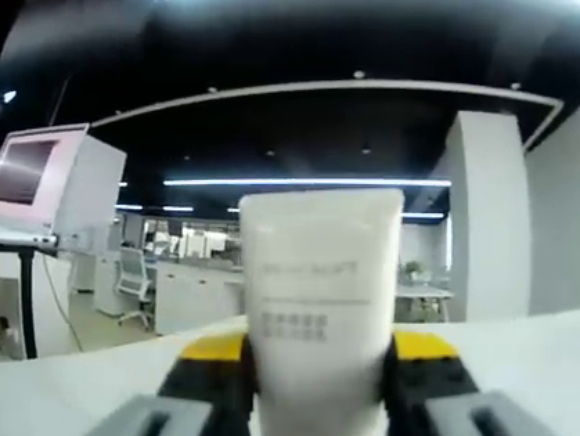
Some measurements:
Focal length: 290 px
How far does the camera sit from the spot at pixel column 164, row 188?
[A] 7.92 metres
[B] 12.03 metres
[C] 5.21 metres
[C]
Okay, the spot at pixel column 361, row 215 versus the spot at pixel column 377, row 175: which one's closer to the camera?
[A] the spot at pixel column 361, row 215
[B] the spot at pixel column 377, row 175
[A]
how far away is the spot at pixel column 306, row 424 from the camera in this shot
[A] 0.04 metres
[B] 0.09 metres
[B]
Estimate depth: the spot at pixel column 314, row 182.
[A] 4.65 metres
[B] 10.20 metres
[A]
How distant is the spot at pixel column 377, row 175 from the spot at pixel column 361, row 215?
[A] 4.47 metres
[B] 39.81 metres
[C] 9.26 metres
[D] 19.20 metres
[A]
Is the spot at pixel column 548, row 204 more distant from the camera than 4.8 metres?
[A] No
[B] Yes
[A]
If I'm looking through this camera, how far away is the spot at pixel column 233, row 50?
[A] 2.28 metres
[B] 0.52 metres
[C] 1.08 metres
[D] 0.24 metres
[A]
